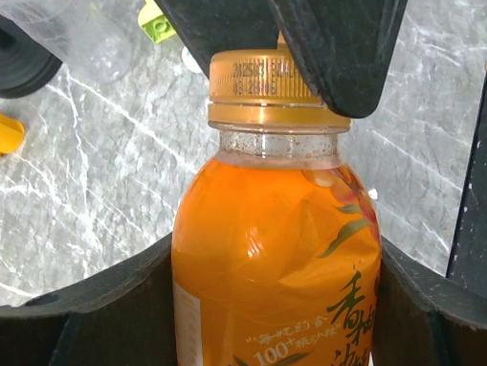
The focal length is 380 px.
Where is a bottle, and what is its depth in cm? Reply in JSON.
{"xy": [276, 252], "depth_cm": 8.7}
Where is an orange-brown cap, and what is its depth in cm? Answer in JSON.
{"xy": [258, 89], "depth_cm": 8.9}
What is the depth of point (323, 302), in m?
0.076
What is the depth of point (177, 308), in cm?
6.9
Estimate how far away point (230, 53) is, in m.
0.092
